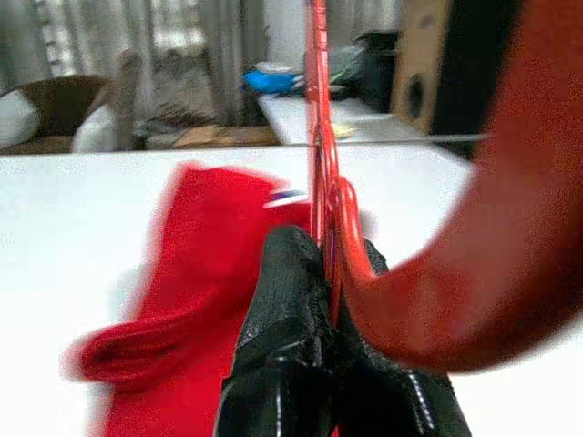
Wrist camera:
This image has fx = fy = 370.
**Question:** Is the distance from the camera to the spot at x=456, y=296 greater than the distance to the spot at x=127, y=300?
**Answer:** No

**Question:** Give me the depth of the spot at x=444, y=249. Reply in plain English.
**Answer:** Estimated at 5.6 cm.

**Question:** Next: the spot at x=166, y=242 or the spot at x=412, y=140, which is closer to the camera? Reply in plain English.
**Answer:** It looks like the spot at x=166, y=242 is nearer.

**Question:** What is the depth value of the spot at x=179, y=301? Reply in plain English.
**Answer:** Estimated at 26.0 cm.

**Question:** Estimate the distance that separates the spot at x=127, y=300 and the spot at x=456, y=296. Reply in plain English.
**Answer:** Around 33.3 cm, point to point.

